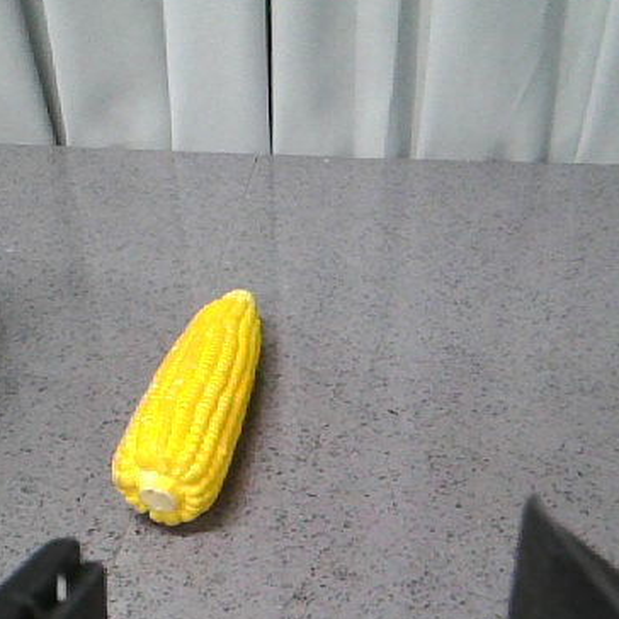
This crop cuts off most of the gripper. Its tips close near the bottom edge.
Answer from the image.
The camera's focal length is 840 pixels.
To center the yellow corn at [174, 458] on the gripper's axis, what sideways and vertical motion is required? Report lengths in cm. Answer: left: 5.4 cm, then down: 9.7 cm
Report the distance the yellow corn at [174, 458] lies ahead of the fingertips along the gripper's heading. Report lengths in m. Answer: 0.230 m
